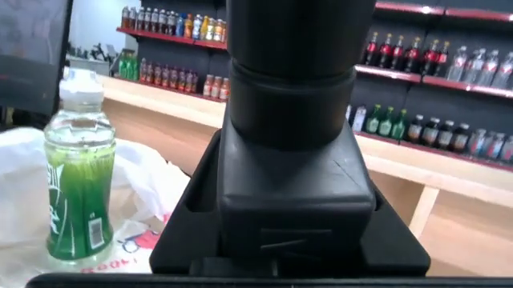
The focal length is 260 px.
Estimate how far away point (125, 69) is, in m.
2.233
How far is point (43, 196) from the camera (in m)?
0.337
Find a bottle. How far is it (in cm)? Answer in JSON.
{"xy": [78, 129], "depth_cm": 26.0}
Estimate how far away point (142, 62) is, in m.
2.119
